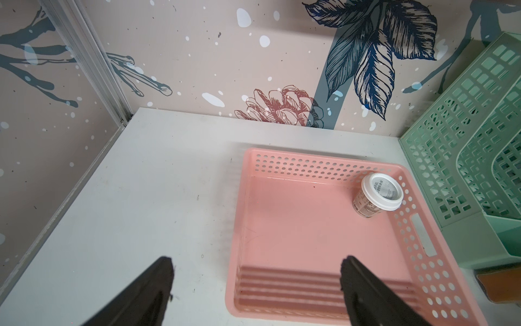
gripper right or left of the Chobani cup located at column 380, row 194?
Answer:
left
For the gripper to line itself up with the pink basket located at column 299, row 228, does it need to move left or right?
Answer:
right
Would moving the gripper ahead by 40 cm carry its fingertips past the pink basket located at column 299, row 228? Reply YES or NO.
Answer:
YES
